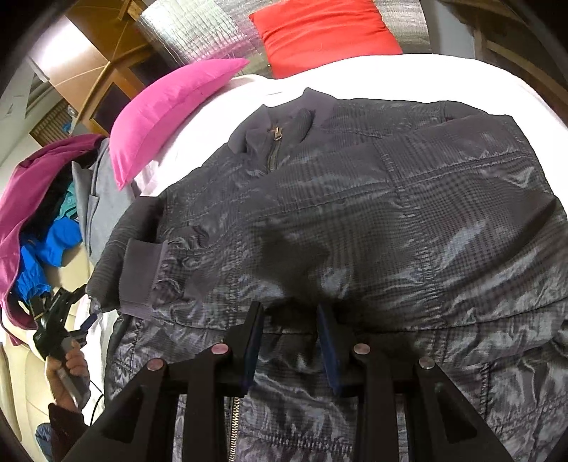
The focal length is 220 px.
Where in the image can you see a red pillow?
[319, 32]

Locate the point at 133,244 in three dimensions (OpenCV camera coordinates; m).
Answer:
(-0.198, -0.007, 0.230)

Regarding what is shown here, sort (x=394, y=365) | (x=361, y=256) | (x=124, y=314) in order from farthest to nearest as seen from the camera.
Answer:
(x=124, y=314), (x=361, y=256), (x=394, y=365)

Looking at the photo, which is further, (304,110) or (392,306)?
(304,110)

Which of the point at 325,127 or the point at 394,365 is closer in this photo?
the point at 394,365

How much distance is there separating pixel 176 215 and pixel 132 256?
0.089m

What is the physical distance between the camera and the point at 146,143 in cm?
35.6

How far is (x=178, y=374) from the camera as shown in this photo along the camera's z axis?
0.066 meters

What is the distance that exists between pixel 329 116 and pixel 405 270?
200 millimetres

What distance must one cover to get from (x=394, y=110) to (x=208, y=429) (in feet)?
0.914

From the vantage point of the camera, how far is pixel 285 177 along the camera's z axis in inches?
7.19

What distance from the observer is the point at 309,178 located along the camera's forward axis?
168 mm

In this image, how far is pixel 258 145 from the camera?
252 mm

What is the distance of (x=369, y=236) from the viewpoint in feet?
0.425

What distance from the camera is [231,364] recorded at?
74 mm

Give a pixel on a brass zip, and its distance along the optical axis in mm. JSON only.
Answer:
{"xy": [273, 149], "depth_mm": 234}

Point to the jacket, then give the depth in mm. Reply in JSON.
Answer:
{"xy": [390, 213], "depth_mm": 128}

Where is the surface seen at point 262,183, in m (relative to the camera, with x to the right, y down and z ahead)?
(-0.023, -0.062, 0.198)

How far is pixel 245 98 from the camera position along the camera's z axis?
39.3 cm

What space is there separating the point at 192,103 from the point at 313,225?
43.2 centimetres
